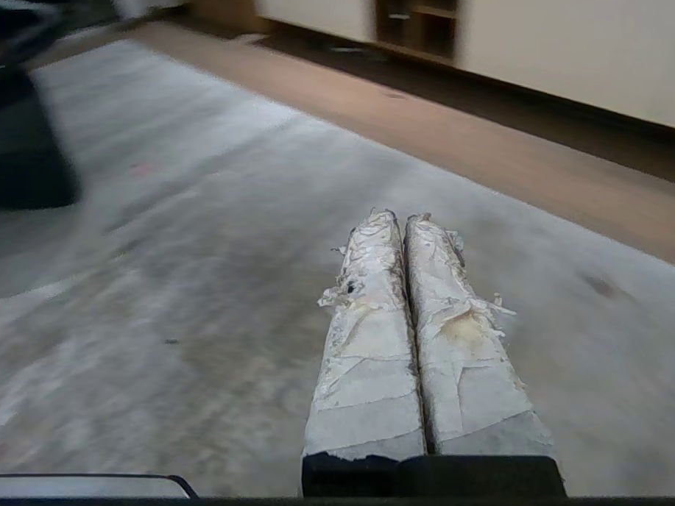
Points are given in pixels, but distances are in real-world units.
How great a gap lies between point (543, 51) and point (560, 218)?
0.49 meters

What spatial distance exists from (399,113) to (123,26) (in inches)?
63.98

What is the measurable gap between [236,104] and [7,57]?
0.74 m

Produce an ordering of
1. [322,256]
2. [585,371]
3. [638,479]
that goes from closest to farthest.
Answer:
[638,479], [585,371], [322,256]

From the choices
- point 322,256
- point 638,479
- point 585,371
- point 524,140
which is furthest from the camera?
point 524,140

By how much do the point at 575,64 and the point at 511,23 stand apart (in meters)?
0.21

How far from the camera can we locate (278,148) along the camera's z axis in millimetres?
1402

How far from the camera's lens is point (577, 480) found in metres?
0.66

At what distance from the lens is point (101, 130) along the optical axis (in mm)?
1585

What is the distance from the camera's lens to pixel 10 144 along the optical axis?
3.692 ft

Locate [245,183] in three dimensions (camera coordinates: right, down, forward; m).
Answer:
(-0.243, -0.184, 1.277)

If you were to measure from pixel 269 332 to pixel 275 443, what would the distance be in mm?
219

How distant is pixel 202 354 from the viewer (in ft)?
2.90

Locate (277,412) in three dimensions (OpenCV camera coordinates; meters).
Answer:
(-0.098, 0.264, 0.785)

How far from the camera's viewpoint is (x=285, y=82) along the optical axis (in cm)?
175.0

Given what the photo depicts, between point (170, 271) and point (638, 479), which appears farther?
point (170, 271)

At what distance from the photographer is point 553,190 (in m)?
1.16

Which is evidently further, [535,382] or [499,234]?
[499,234]

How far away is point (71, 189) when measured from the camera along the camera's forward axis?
1.25 metres

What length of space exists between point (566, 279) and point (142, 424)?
0.83m

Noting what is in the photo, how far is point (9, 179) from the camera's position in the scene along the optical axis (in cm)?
120.4

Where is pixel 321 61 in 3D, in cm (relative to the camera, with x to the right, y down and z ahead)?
(-6.1, -74.9, 186.8)
